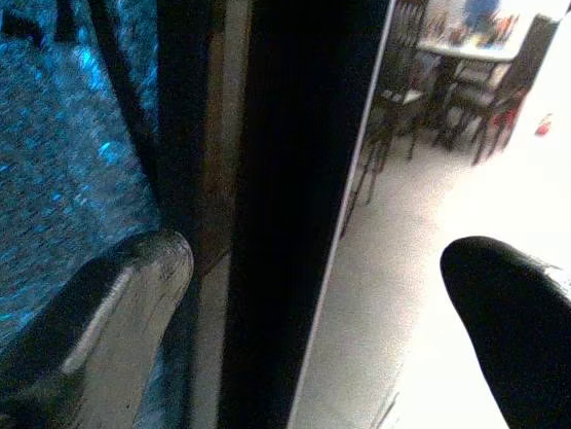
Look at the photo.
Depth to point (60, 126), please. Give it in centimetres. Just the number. 16.4
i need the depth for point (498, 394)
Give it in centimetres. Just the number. 8.3
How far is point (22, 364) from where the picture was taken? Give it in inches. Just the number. 2.2
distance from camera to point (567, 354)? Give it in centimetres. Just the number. 6.5
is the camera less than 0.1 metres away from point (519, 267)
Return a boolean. True
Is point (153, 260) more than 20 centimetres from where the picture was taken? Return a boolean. False
